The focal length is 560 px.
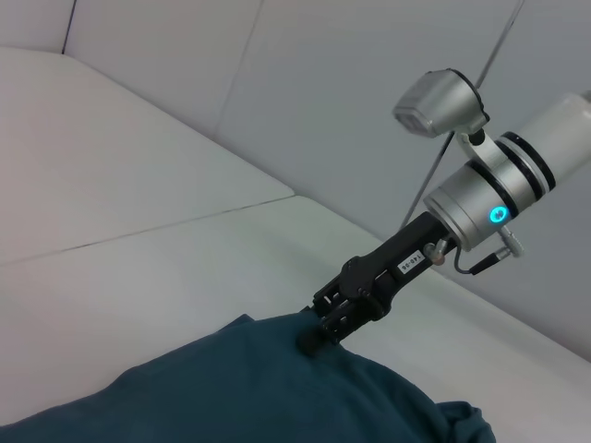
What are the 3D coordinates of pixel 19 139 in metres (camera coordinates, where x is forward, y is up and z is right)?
(0.691, 0.103, -0.327)

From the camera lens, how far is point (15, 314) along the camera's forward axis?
1.380ft

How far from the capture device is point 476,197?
0.46 meters

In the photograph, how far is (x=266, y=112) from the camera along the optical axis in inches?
36.65

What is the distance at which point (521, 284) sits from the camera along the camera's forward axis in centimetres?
79.2

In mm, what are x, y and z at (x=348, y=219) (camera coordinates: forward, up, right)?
(899, 9, 95)

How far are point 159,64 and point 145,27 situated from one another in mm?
68

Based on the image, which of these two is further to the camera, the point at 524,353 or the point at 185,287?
the point at 524,353

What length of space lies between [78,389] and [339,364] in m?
0.22

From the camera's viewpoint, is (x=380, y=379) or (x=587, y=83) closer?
(x=380, y=379)

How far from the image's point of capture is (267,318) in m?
0.52

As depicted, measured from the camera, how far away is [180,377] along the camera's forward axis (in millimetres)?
416

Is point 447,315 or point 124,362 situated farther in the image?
point 447,315

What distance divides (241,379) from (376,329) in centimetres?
21.8

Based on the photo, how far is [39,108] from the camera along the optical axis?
2.648ft

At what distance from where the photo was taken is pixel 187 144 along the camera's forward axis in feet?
3.03

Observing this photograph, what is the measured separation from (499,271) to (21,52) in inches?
34.82

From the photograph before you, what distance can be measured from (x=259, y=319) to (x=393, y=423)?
0.16 m

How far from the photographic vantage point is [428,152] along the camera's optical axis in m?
0.82

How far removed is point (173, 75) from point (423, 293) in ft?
1.90

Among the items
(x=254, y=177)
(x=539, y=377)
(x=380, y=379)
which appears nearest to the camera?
(x=380, y=379)

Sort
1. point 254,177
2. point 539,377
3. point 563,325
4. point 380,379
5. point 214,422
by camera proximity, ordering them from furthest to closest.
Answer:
point 254,177, point 563,325, point 539,377, point 380,379, point 214,422

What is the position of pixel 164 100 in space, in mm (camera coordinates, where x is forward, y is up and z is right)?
(1020, 225, -225)
